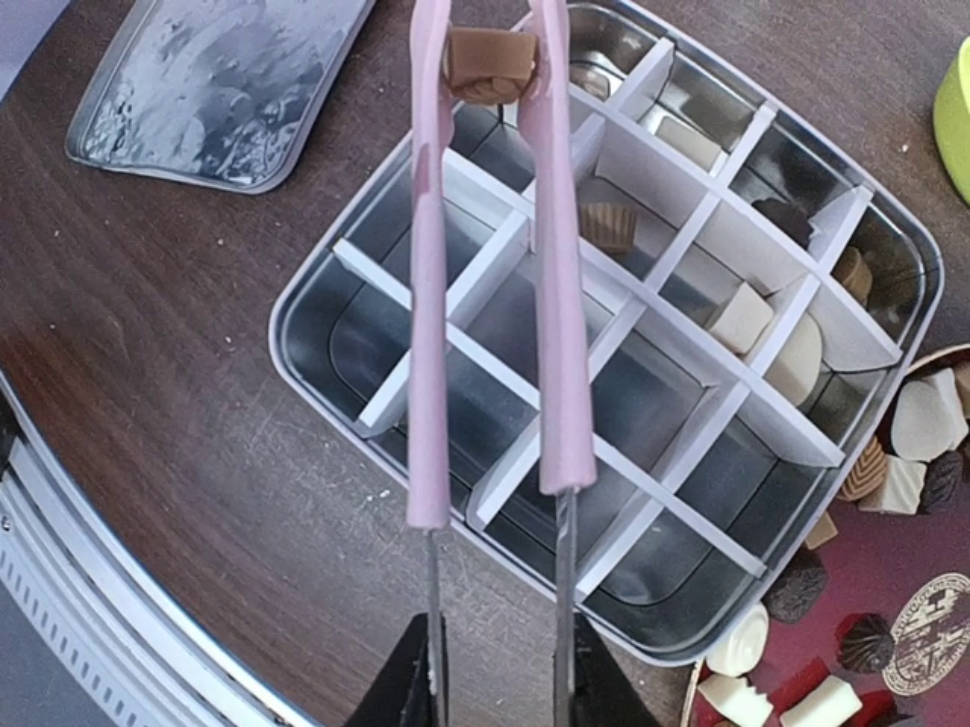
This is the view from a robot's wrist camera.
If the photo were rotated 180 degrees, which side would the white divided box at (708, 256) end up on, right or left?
Left.

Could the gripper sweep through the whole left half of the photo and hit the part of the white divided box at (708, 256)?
No.

